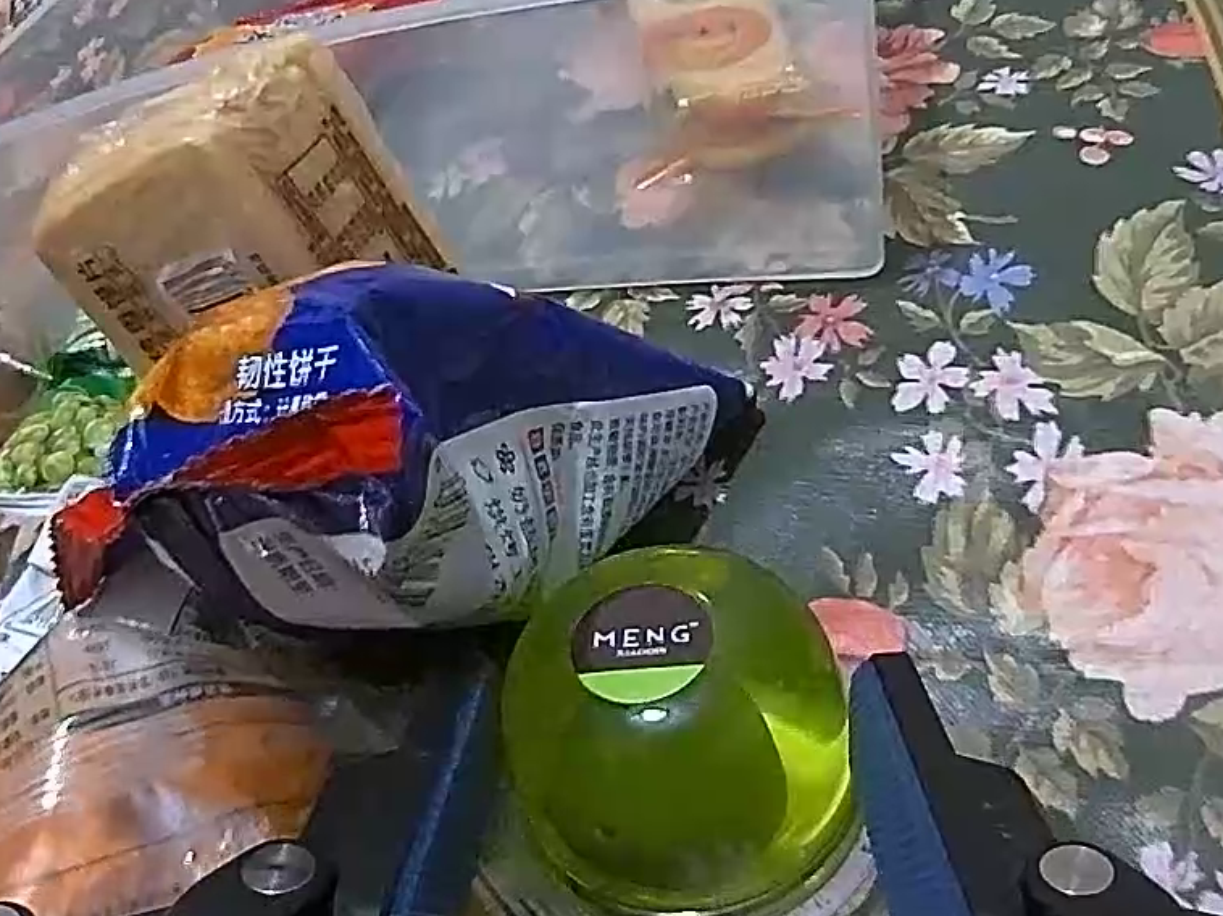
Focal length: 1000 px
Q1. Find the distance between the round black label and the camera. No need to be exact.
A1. About 0.11m.

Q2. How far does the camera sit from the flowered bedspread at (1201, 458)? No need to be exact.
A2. About 0.15m.

